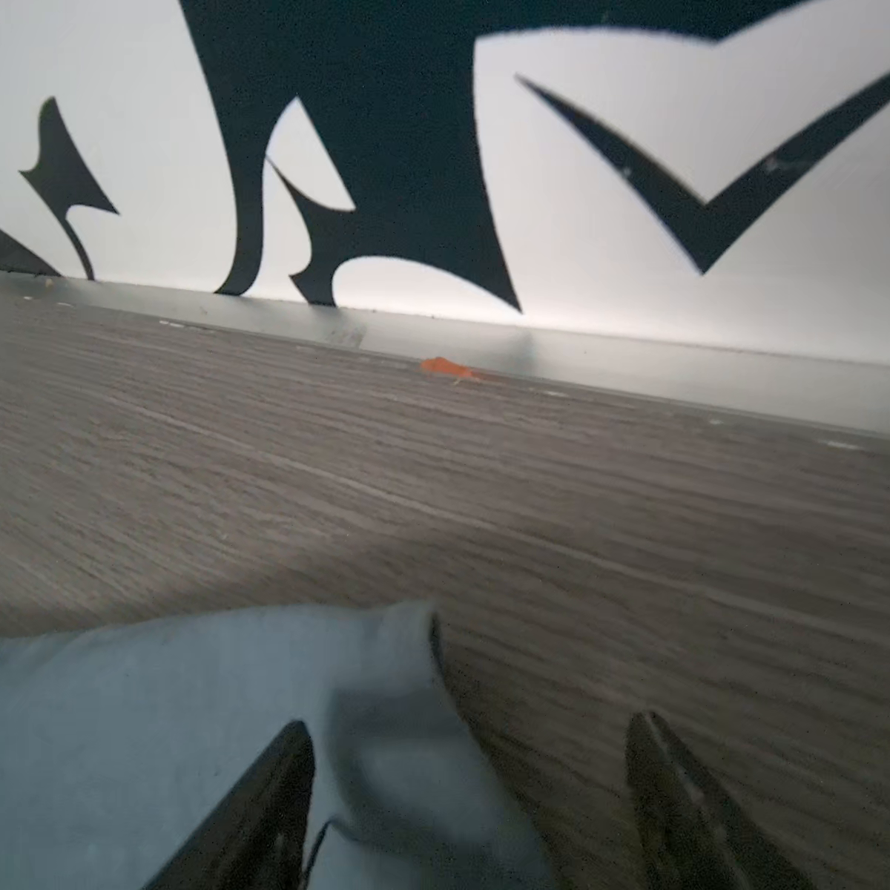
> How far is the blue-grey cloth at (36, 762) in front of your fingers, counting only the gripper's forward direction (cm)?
2.3 cm
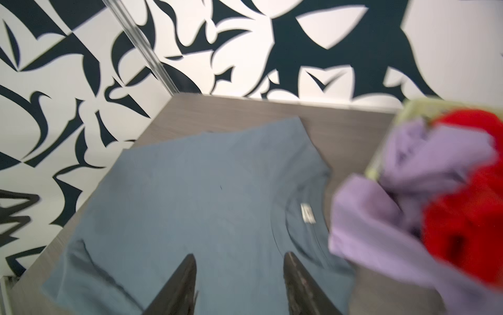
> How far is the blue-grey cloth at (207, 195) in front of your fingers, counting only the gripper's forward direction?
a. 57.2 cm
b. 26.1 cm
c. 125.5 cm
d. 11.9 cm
b.
